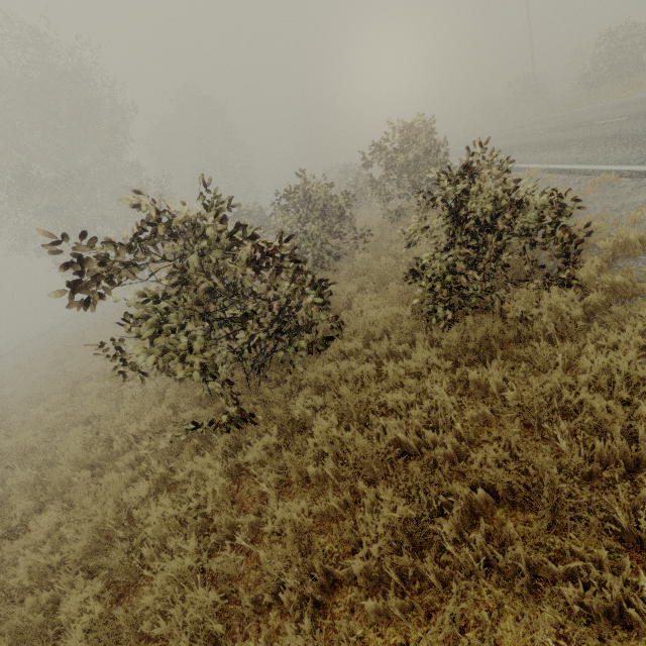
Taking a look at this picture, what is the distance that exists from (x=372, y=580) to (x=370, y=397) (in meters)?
2.05

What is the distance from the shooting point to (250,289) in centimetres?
606

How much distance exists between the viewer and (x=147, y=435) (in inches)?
248

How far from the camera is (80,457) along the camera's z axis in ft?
20.9

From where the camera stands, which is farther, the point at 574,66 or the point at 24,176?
the point at 574,66

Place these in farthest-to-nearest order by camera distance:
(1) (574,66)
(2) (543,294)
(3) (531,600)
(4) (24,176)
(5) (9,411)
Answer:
(1) (574,66), (4) (24,176), (5) (9,411), (2) (543,294), (3) (531,600)

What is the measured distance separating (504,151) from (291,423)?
18786 millimetres

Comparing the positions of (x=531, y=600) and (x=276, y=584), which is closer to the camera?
(x=531, y=600)

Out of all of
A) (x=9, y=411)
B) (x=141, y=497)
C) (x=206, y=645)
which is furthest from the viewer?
(x=9, y=411)

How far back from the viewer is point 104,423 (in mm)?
7590

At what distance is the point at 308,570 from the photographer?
9.56 ft

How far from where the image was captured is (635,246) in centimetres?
496

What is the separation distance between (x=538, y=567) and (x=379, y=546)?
1.18m

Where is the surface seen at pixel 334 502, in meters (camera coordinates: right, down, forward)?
(0.13, 1.93, 3.48)

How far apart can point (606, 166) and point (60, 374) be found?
71.4ft

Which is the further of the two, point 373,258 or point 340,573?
point 373,258

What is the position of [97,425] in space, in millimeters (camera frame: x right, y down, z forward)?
(-5328, 2420, 7629)

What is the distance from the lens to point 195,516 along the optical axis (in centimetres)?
421

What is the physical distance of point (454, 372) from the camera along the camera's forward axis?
15.4ft

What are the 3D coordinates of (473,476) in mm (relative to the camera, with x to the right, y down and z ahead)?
(1423, 1452, 3047)

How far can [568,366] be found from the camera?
3988 mm

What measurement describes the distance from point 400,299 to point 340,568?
463 cm
